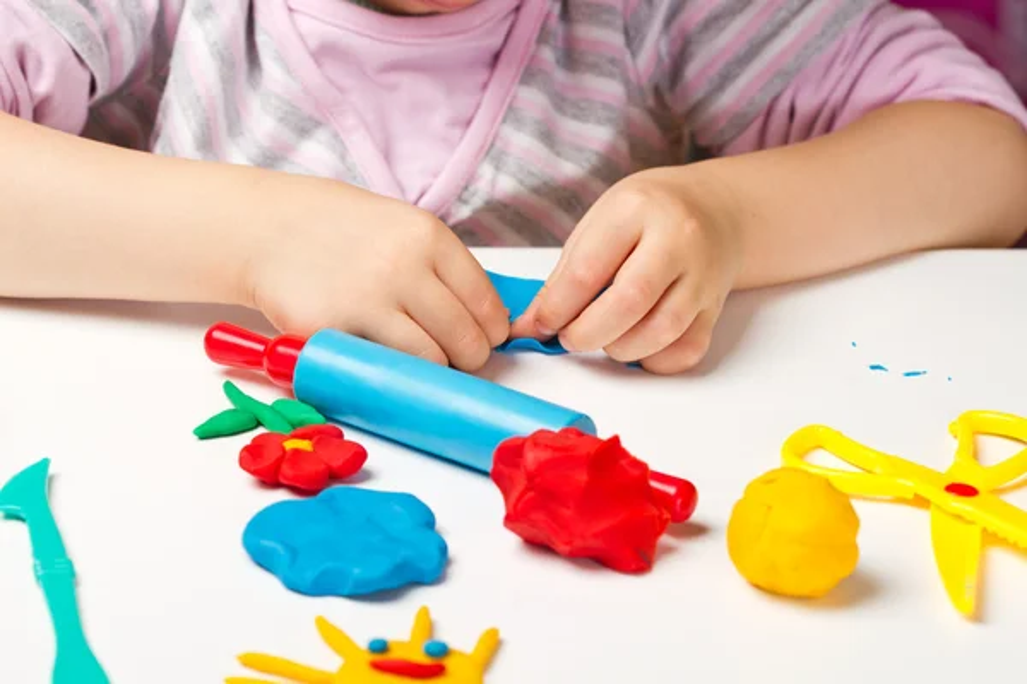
| the yellow clay ball span across | 4.0 centimetres. |
| the blue plastic rolling pin real width | 3.0 centimetres. |
| the blue play dough at [348, 542] longest visible dimension | 6.1 centimetres. |
| depth of the yellow clay ball | 56.9 centimetres. |
| estimated depth of the blue plastic rolling pin | 67.3 centimetres. |
